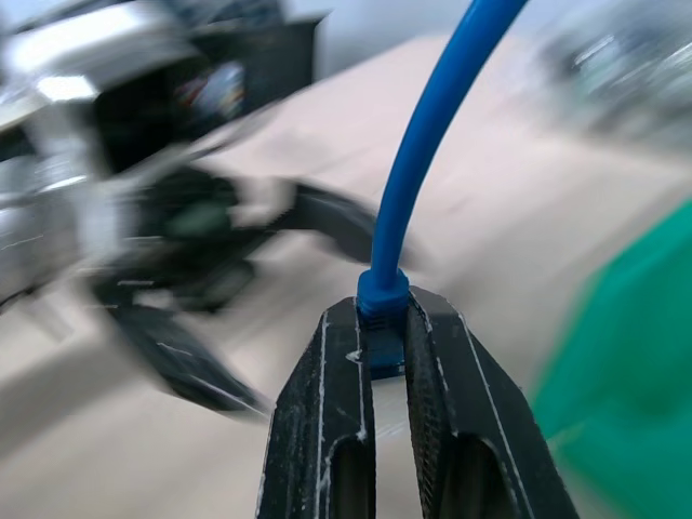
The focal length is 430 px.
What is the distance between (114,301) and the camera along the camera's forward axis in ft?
0.510

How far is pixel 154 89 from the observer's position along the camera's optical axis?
139 mm

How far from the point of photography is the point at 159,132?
147mm

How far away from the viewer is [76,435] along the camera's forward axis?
0.251 metres

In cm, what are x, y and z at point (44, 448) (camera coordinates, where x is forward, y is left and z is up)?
(25.0, 17.5, -11.2)

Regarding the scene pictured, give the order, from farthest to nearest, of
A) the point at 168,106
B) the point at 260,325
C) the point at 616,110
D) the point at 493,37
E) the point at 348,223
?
1. the point at 616,110
2. the point at 260,325
3. the point at 348,223
4. the point at 168,106
5. the point at 493,37

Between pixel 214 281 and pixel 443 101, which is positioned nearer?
pixel 443 101

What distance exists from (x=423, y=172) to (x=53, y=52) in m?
0.131

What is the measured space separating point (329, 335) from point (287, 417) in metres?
0.018

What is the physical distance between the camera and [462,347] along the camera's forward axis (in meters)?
0.071

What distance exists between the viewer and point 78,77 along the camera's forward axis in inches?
5.00

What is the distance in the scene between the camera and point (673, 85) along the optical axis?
289 millimetres

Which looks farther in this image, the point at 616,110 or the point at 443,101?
the point at 616,110

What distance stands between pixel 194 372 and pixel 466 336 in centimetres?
9.6

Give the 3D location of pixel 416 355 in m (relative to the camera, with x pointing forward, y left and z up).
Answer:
(0.077, -0.014, -0.017)

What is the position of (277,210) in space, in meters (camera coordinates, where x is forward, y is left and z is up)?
(0.203, 0.030, 0.023)

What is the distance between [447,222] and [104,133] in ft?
0.785

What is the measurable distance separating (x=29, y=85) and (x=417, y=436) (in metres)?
0.156

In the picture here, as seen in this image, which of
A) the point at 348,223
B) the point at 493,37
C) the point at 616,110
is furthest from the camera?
the point at 616,110

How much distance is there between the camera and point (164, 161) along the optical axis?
15.6 cm

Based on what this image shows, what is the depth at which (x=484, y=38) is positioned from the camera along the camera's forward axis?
0.200 feet
